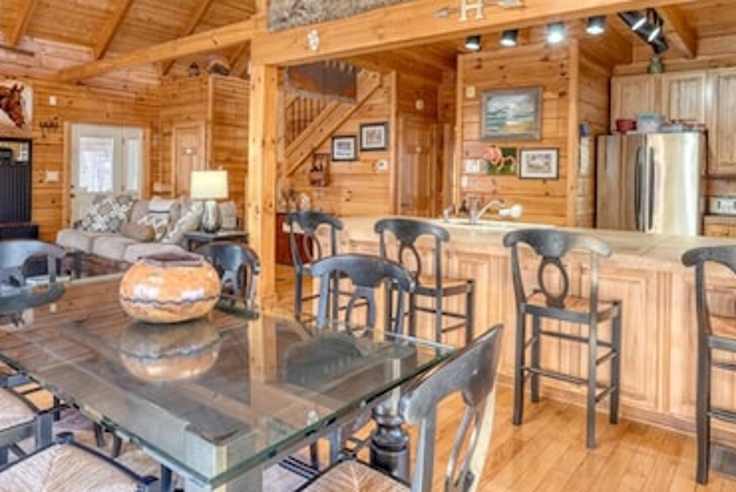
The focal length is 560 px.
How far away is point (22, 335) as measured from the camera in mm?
1976

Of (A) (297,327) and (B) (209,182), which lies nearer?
(A) (297,327)

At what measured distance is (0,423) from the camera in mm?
1811

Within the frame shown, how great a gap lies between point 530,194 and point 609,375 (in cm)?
335

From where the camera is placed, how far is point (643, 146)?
19.3ft

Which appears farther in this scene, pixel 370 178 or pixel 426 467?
pixel 370 178

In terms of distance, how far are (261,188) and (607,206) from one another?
12.4 ft

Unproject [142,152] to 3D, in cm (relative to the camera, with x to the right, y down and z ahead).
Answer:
(-376, -157, 895)

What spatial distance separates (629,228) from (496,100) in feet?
6.30

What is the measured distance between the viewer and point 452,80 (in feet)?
27.4

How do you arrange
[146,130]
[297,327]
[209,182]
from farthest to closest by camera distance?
[146,130], [209,182], [297,327]

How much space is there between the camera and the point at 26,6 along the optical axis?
21.5ft

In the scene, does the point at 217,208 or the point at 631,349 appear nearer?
the point at 631,349

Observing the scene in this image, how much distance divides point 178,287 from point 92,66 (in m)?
6.76

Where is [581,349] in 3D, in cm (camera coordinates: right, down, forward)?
(120, 56, 342)

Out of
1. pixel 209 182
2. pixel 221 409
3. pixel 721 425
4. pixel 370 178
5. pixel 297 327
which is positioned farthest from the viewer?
pixel 370 178

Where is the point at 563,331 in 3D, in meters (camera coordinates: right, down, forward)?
(1.11, 0.47, 3.43)

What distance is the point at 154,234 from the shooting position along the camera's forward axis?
608cm

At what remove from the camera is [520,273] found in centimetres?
329

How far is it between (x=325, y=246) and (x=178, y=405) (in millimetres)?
3263

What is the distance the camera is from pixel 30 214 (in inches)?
303

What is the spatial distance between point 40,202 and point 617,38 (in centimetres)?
786

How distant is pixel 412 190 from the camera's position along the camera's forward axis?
25.6ft
